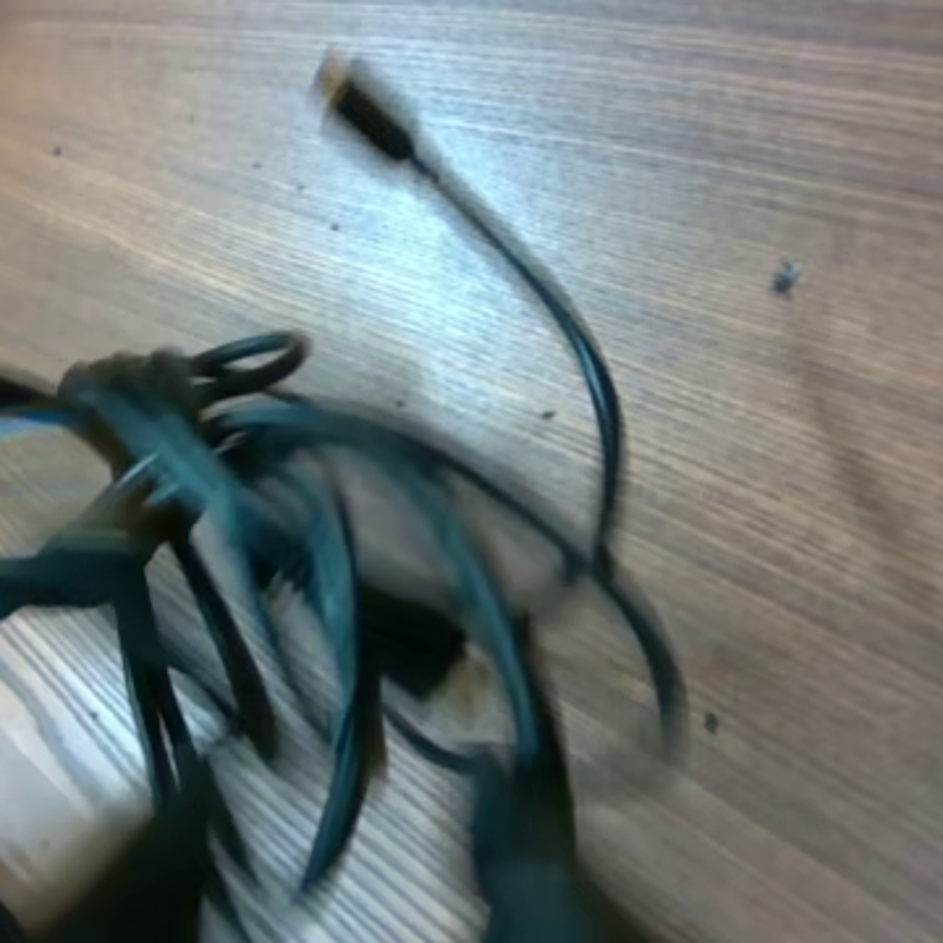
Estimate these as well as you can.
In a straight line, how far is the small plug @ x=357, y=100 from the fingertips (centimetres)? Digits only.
33.0

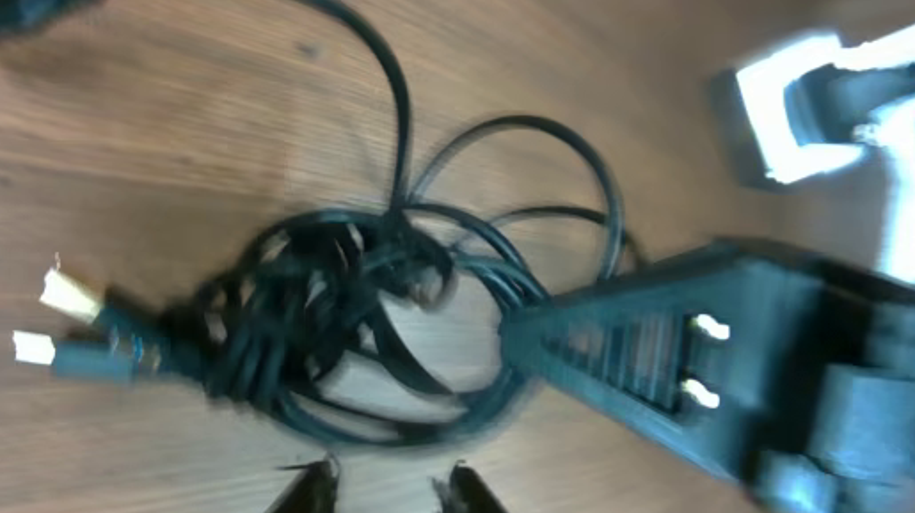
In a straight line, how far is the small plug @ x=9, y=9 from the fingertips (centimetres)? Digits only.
20.0

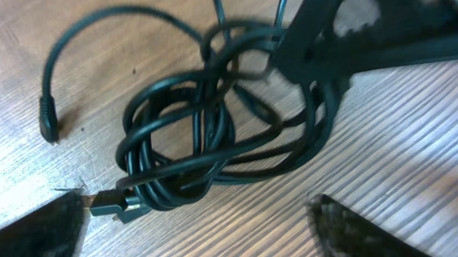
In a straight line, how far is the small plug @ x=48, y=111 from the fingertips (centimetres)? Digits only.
16.1

